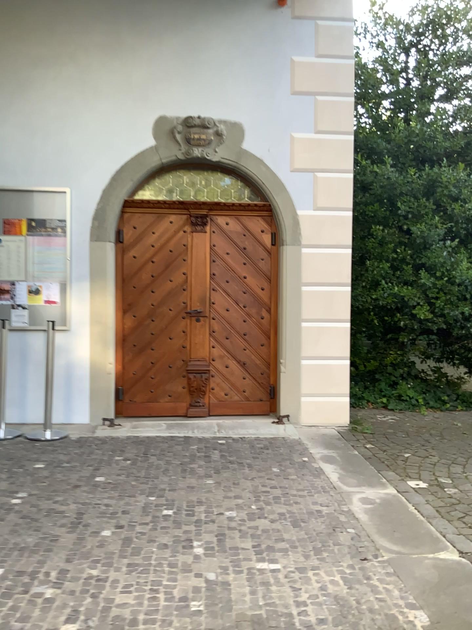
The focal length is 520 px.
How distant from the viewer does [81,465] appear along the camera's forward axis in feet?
12.3

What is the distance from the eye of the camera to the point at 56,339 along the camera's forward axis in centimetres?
466

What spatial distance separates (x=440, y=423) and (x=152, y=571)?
333cm

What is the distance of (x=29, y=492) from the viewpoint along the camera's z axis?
10.6 feet

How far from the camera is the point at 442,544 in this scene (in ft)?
9.10

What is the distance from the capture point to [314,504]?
322 centimetres

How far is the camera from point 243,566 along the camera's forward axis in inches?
96.5

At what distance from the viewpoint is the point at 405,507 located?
323 centimetres

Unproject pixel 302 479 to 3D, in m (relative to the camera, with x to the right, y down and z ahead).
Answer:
(0.47, 1.19, 3.63)

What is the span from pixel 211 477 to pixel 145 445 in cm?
90

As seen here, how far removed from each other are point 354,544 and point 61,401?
2950 mm

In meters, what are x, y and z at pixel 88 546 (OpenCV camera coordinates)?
(-0.72, 1.18, 2.59)

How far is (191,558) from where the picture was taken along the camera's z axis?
98.4 inches

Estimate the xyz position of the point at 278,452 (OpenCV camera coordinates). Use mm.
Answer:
(345, 1165, 4215)

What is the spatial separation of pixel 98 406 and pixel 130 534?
2.29 meters

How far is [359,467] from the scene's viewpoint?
3920 mm
